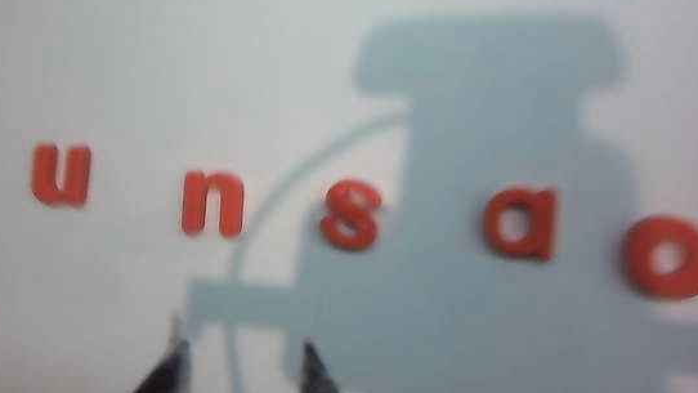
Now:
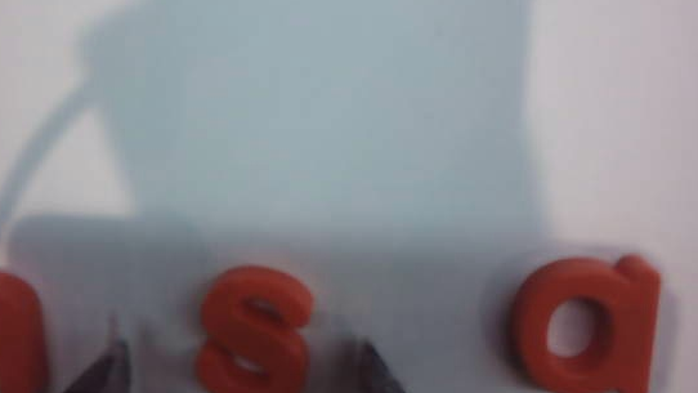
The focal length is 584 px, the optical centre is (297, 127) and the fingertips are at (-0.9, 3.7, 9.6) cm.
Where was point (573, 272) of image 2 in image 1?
[514, 191]
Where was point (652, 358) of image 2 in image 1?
[553, 238]
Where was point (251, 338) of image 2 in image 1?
[351, 211]
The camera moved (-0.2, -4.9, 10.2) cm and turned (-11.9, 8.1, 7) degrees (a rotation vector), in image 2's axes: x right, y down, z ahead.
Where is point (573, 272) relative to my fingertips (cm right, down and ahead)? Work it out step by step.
Match in image 1: (514, 191)
Lens distortion: small
Without the rotation = (514, 191) rotated by (11.9, -8.1, -7) degrees = (423, 48)
Shift in y = 48 - 272 = -224 px
Pixels from centre = 48 - 127 = -79 px
Depth = (focal length × move down - pixels from centre × move ahead) / shift = (584 × (-4.9) - (-79) × 10.2) / (-224) = (-2861.6 - (-805.8)) / (-224) = -2055.8 / (-224) = 9.2 cm
Right of the camera = (x - centre x) × depth / focal length = (573 - 297) × 9.2 / 584 = 4.3 cm
Down from the camera = (y - centre y) × depth / focal length = (272 - 127) × 9.2 / 584 = 2.3 cm
Offset = (right, down, depth) - fingertips = (4.3, 2.3, 9.2) - (-0.9, 3.7, 9.6) = (5.2, -1.4, -0.4) cm
Between the fingers? no
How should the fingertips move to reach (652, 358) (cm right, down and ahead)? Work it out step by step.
Match in image 1: (553, 238)
Lens distortion: small
Without the rotation = (553, 238) rotated by (11.9, -8.1, -7) degrees = (461, 88)
Shift in y = 88 - 358 = -270 px
Pixels from centre = 88 - 127 = -39 px
Depth = (focal length × move down - pixels from centre × move ahead) / shift = (584 × (-4.9) - (-39) × 10.2) / (-270) = (-2861.6 - (-397.8)) / (-270) = -2463.8 / (-270) = 9.1 cm
Right of the camera = (x - centre x) × depth / focal length = (652 - 297) × 9.1 / 584 = 5.5 cm
Down from the camera = (y - centre y) × depth / focal length = (358 - 127) × 9.1 / 584 = 3.6 cm
Offset = (right, down, depth) - fingertips = (5.5, 3.6, 9.1) - (-0.9, 3.7, 9.6) = (6.4, -0.1, -0.5) cm
Between the fingers? no
